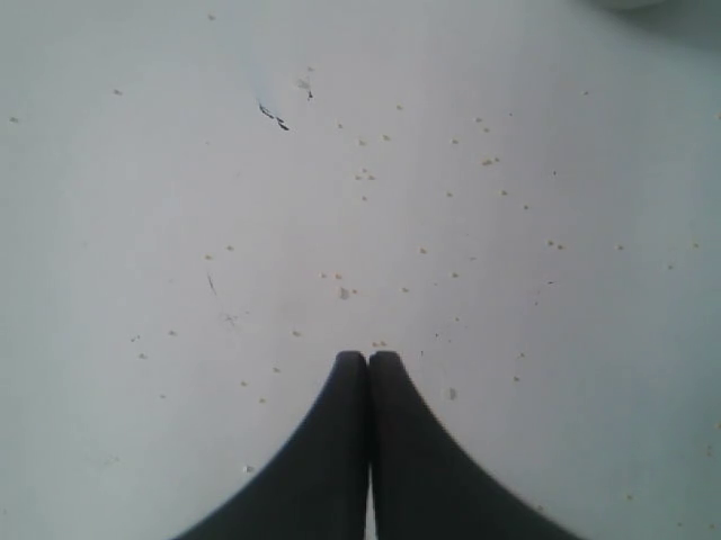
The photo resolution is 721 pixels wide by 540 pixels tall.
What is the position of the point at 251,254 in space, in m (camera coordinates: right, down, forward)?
(-0.042, 0.004, 0.218)

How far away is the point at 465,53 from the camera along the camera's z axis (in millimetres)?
223

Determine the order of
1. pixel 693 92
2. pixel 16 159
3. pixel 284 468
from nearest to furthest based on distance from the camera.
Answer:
pixel 284 468 → pixel 16 159 → pixel 693 92

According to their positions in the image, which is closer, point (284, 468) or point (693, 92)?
point (284, 468)

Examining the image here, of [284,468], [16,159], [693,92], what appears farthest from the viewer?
[693,92]

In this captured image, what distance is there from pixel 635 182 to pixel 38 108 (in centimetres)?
23.7

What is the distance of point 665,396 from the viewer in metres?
0.236

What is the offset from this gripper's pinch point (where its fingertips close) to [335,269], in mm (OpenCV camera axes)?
(-11, -22, 102)

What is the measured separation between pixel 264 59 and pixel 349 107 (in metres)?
0.038

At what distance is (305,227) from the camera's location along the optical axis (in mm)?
220

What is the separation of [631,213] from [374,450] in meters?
0.188

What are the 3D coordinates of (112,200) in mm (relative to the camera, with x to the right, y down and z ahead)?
(-94, -17, 213)

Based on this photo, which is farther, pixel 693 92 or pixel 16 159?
pixel 693 92

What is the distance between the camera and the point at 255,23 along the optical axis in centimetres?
21.6

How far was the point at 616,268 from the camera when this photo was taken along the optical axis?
9.14 inches

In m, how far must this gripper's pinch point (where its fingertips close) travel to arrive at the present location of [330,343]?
0.104

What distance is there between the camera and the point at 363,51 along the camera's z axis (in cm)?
22.0

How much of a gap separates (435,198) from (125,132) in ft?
0.403

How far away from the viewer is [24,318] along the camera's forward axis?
21.1cm

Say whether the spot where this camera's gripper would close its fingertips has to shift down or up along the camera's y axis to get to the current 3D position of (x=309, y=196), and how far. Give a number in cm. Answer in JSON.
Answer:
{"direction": "up", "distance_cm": 5.1}

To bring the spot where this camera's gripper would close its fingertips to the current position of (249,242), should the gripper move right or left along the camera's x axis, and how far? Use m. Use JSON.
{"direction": "left", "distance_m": 0.045}

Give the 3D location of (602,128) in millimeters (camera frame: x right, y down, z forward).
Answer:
(100, -48, 229)

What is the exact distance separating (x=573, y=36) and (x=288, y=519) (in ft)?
0.727

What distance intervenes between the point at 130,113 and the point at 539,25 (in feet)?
0.540

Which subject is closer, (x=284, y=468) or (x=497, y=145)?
(x=284, y=468)

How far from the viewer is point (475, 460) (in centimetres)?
22.9

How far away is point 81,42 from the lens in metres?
0.211
